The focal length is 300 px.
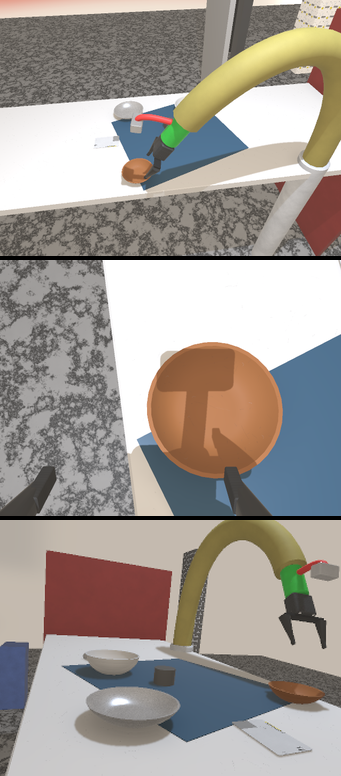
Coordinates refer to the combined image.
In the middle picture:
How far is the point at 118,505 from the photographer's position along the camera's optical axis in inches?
35.09

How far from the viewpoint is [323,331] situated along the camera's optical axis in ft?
0.83

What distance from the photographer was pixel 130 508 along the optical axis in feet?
2.93

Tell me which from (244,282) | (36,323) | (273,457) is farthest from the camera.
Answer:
(36,323)

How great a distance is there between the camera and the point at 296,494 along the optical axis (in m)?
0.23

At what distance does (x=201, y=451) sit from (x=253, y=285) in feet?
0.49

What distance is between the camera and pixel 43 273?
1011 mm

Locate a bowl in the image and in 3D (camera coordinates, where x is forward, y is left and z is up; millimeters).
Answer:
(214, 409), at (231, -34, -17)

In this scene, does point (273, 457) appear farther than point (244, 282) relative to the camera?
No

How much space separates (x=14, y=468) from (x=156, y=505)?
2.729ft

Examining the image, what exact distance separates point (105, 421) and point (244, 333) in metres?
0.75

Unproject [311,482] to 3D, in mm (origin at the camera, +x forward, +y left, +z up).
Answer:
(230, -107, -72)

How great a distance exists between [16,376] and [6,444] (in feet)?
0.71

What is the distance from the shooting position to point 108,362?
3.178 ft

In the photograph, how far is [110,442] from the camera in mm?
923

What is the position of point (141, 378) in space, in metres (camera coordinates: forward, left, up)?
(0.237, 0.024, 0.007)

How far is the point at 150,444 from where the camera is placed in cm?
22.7

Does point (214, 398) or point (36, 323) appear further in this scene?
point (36, 323)
